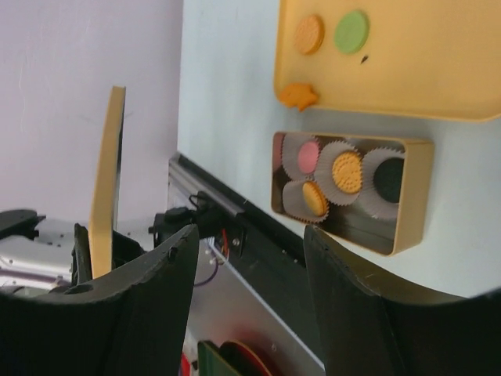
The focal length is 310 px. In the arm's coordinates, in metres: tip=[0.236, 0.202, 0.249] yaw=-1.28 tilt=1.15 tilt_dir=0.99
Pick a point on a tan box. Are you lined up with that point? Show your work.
Tan box: pixel (412, 197)
Where the gripper would land if lowered vertically: (461, 190)
Error right in the picture ≈ -0.028 m
Error up in the picture ≈ -0.005 m
Picture right, in the arm's axes = (cos(yaw), sin(yaw)) = (cos(-1.28), sin(-1.28)) = (0.287, -0.958)
Picture up, in the arm's axes = (-sin(yaw), cos(yaw)) = (0.958, 0.287)
Move = error right × picture right + error up × picture up = -0.028 × (0.287, -0.958) + (-0.005) × (0.958, 0.287) = (-0.013, 0.025) m
Target = tip + move = (0.236, 0.202) + (-0.013, 0.025) = (0.223, 0.227) m
Distance to move = √((-0.013)² + 0.025²) = 0.028 m
Lined up (within 0.02 m)? 0.028 ≥ 0.02, so no
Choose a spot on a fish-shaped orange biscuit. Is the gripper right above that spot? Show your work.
Fish-shaped orange biscuit: pixel (298, 95)
Where the gripper would land if lowered vertically: (461, 190)
Error right in the picture ≈ -0.190 m
Error up in the picture ≈ 0.112 m
Picture right, in the arm's axes = (cos(yaw), sin(yaw)) = (cos(-1.28), sin(-1.28)) = (0.287, -0.958)
Picture up, in the arm's axes = (-sin(yaw), cos(yaw)) = (0.958, 0.287)
Move = error right × picture right + error up × picture up = -0.190 × (0.287, -0.958) + 0.112 × (0.958, 0.287) = (0.053, 0.214) m
Target = tip + move = (0.236, 0.202) + (0.053, 0.214) = (0.289, 0.416) m
Distance to move = √(0.053² + 0.214²) = 0.220 m
Lined up (within 0.02 m)? 0.220 ≥ 0.02, so no
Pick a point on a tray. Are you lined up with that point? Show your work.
Tray: pixel (423, 59)
Where the gripper would land if lowered vertically: (461, 190)
Error right in the picture ≈ -0.038 m
Error up in the picture ≈ 0.125 m
Picture right, in the arm's axes = (cos(yaw), sin(yaw)) = (cos(-1.28), sin(-1.28)) = (0.287, -0.958)
Picture up, in the arm's axes = (-sin(yaw), cos(yaw)) = (0.958, 0.287)
Move = error right × picture right + error up × picture up = -0.038 × (0.287, -0.958) + 0.125 × (0.958, 0.287) = (0.109, 0.072) m
Target = tip + move = (0.236, 0.202) + (0.109, 0.072) = (0.345, 0.274) m
Distance to move = √(0.109² + 0.072²) = 0.131 m
Lined up (within 0.02 m)? 0.131 ≥ 0.02, so no
